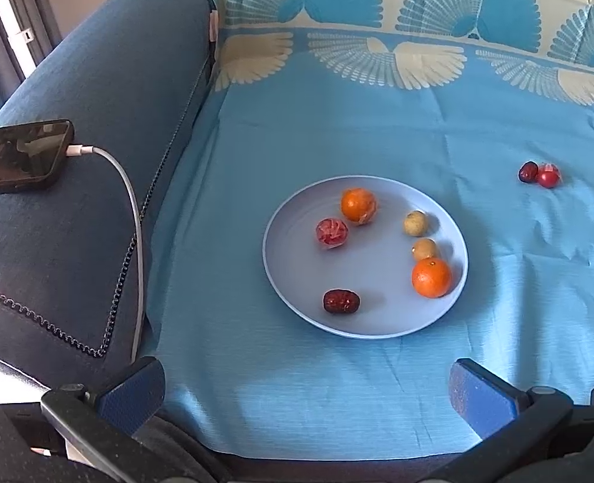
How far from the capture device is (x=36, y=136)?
1.075 feet

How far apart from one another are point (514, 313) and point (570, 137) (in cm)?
35.8

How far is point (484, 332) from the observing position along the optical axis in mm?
381

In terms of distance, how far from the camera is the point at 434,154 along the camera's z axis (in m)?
0.546

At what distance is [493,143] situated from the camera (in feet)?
1.814

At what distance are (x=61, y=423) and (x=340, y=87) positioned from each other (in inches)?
25.17

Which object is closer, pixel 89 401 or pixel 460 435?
pixel 89 401

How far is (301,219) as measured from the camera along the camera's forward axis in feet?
1.503

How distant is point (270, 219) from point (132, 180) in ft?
0.476

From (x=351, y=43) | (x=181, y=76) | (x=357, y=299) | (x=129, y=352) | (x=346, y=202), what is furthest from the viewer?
(x=351, y=43)

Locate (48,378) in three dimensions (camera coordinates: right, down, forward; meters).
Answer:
(-0.179, 0.096, 0.267)

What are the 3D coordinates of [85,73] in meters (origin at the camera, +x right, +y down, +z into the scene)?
(-0.231, -0.184, 0.414)

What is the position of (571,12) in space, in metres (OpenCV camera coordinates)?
(0.508, -0.437, 0.619)

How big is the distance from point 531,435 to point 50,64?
0.555 meters

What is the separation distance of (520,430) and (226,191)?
1.474 ft

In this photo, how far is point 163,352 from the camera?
36.2 cm

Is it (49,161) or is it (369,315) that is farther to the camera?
(369,315)

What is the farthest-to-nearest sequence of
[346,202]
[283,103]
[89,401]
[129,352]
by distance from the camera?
[283,103], [346,202], [129,352], [89,401]

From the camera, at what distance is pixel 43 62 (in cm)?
44.4

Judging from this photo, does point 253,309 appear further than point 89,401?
Yes

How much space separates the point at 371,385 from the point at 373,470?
7.5 cm

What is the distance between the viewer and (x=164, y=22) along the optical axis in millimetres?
543

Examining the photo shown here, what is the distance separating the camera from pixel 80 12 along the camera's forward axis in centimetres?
88.7
